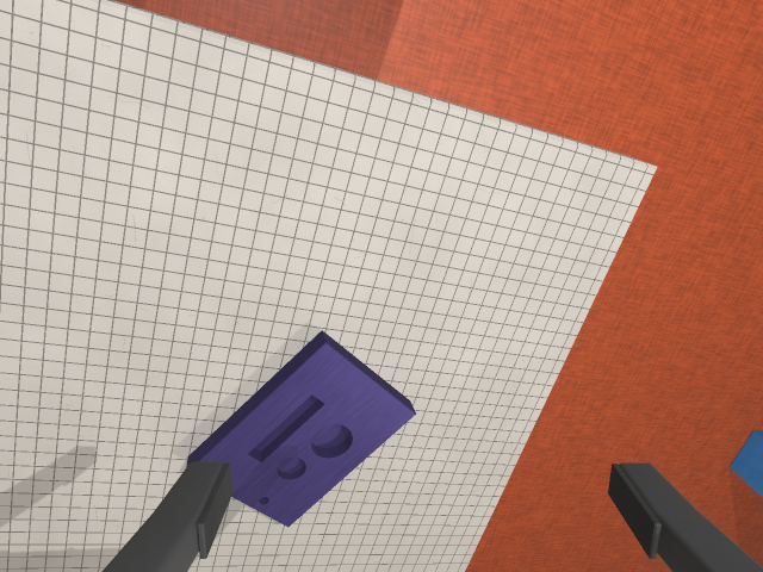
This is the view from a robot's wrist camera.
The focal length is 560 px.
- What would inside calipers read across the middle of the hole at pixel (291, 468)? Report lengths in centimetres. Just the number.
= 1.9
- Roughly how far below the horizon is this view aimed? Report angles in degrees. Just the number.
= 60
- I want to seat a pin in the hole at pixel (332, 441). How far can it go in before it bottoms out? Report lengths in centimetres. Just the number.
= 1.0
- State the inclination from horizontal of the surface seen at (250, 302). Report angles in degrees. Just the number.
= 0
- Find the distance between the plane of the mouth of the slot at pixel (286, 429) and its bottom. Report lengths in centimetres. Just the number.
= 1.0
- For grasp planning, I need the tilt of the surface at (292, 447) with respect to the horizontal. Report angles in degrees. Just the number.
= 0
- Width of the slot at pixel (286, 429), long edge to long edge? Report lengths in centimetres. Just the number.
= 1.2
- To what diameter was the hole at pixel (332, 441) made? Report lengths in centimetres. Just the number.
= 2.8
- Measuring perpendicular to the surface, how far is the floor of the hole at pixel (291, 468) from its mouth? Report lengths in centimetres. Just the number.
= 0.6
